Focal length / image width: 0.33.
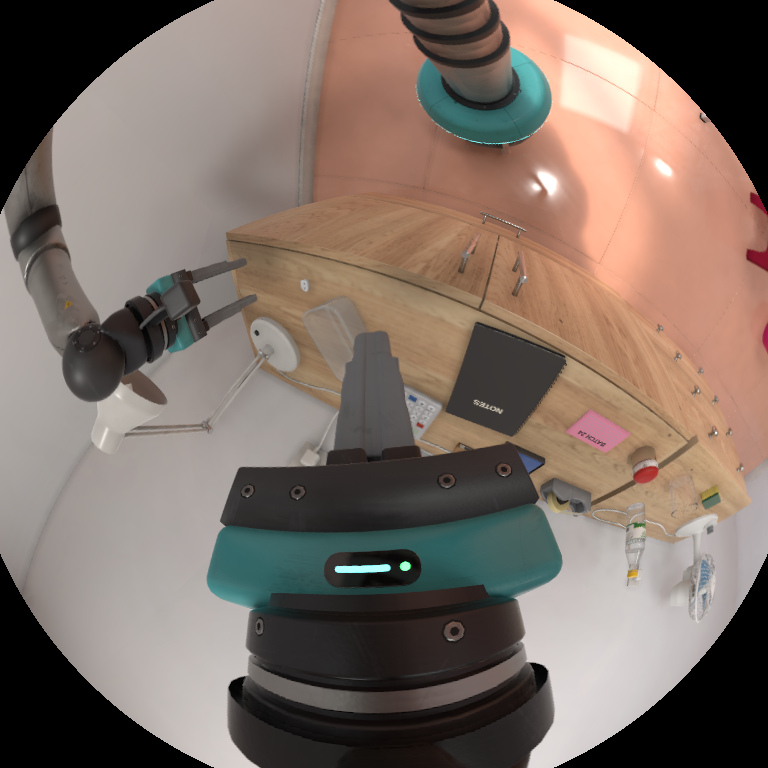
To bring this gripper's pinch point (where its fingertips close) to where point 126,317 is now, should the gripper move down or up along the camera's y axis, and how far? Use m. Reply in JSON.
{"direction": "up", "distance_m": 0.030}

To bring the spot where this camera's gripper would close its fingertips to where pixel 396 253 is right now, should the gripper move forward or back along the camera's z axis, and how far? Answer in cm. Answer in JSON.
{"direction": "forward", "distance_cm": 21.0}

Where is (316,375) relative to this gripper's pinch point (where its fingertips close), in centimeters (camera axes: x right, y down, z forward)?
(-16.5, 0.5, 46.5)

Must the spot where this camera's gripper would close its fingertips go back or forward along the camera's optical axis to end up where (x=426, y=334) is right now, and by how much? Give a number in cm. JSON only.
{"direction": "forward", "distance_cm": 23.4}

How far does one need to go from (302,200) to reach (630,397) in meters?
1.435

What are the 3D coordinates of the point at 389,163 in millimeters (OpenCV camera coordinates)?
(24, -947, 796)

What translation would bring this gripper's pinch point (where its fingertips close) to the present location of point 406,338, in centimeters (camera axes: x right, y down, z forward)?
(4.6, -5.0, 25.8)

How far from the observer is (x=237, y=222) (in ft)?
2.480

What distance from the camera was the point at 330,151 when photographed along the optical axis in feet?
2.694

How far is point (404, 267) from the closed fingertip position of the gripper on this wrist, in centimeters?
23.1

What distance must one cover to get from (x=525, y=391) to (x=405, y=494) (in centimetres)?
38.6

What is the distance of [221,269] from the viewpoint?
0.250 m

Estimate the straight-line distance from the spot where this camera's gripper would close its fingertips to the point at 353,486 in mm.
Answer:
120

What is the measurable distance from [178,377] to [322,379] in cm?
57.0

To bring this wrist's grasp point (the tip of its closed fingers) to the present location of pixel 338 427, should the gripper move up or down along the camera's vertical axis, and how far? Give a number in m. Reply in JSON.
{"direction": "down", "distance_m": 0.043}

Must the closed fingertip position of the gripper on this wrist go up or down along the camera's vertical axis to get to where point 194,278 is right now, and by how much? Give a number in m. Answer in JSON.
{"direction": "up", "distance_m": 0.093}

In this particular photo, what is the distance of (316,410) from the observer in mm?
694

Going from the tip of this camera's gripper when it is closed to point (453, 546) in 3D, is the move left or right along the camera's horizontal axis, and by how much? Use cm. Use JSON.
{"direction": "right", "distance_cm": 2.1}

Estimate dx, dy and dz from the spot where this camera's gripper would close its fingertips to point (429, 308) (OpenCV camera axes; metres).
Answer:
(0.076, -0.086, 0.198)

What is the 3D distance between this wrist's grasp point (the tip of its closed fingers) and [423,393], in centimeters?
34.4
